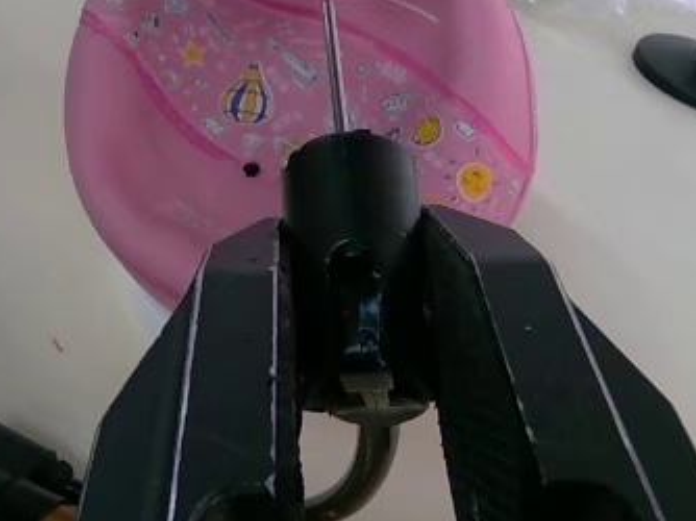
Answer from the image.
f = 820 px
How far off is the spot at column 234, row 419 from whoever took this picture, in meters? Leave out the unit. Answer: 0.064
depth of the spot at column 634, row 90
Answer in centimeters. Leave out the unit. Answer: 56.4
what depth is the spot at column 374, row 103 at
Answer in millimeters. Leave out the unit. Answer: 257
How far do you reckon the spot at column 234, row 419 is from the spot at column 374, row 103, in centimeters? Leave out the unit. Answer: 20.3
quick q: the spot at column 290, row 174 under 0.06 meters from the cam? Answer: No.
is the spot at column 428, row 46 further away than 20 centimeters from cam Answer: Yes.
